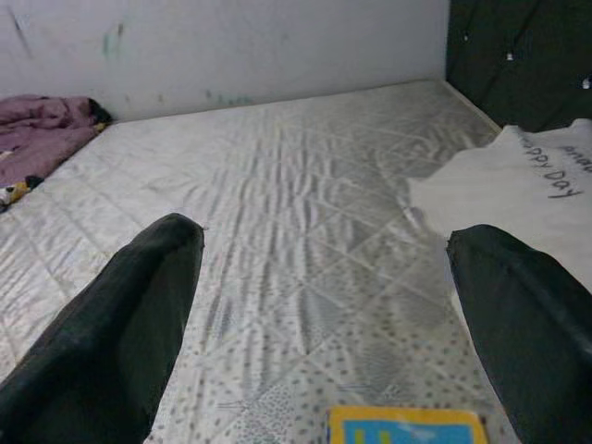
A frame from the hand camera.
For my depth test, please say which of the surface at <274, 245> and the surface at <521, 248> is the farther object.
surface at <274, 245>

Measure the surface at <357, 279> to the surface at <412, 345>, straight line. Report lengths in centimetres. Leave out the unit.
14.0

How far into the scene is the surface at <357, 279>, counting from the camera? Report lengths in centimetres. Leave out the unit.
61.1

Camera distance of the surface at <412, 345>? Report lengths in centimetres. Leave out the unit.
50.2

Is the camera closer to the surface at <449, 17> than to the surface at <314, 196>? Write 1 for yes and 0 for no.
0

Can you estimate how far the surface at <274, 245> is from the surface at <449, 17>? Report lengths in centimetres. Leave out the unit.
99.2

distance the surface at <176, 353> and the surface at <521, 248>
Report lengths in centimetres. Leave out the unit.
8.0

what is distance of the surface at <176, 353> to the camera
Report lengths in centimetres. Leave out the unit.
8.6

